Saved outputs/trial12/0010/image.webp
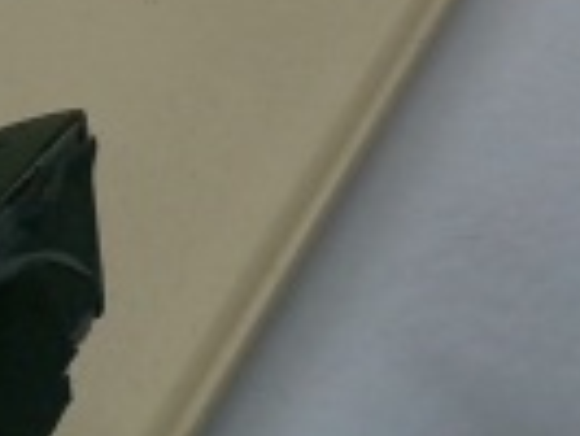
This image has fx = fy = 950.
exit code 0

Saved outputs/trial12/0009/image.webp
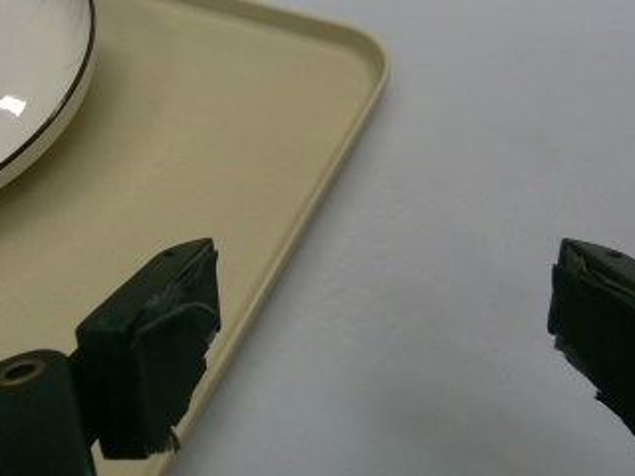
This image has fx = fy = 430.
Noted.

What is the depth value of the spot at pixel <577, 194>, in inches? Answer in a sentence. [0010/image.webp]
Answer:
The estimated depth of the spot at pixel <577, 194> from the camera is 6.5 inches.
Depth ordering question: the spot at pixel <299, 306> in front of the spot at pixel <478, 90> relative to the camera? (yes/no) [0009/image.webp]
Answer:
yes
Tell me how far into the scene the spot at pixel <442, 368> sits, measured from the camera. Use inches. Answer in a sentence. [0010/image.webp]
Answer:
Along the camera's viewing axis, the spot at pixel <442, 368> is 6.1 inches out.
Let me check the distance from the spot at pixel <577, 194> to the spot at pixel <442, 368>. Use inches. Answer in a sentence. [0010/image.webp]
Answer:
The direct distance between the spot at pixel <577, 194> and the spot at pixel <442, 368> works out to 1.6 inches.
